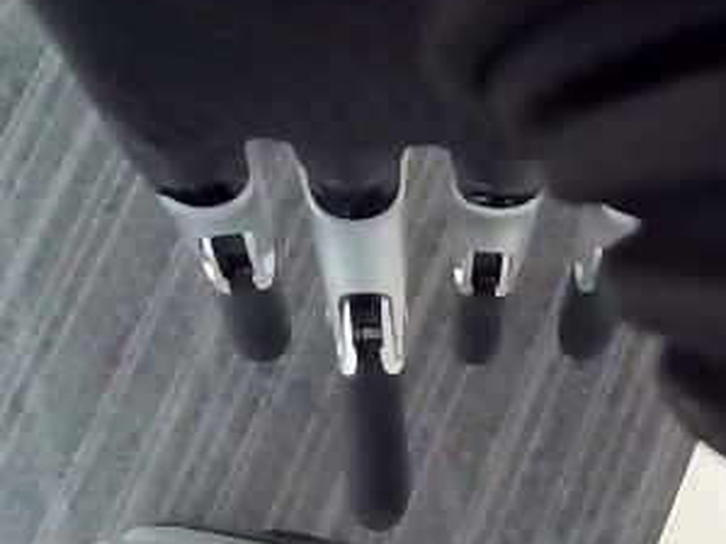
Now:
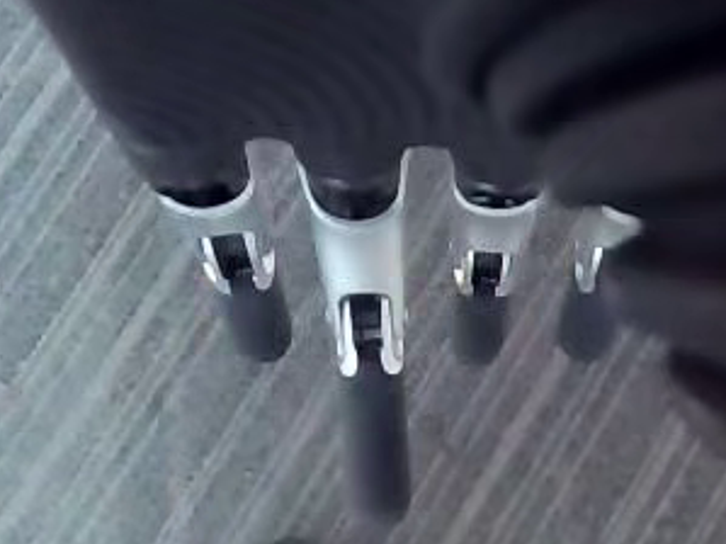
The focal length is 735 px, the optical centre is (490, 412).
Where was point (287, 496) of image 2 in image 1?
[164, 480]
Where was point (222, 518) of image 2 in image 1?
[100, 510]
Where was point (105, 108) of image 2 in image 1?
on the gripper
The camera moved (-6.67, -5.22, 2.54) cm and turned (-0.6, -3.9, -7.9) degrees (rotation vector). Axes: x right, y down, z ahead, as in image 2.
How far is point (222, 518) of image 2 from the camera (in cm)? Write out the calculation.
Same point in image 1: (100, 510)
Lens distortion: small
With the camera's turn undone = (100, 510) rotated by (0.6, 3.9, 7.9) degrees = (153, 450)
Shift in x = 153 - 222 = -69 px
Pixels from centre = 153 - 490 = -337 px
Depth = (focal length * move right - pixels from centre * move ahead) / shift = (735 * (-6.67) - (-337) * 2.54) / (-69) = (-4902.45 - (-855.98)) / (-69) = -4046.47 / (-69) = 58.6 cm
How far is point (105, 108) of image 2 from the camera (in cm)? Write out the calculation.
Same point in image 1: it moves with the camera, so can't triangulate
Estimated depth ~ 8.9 cm
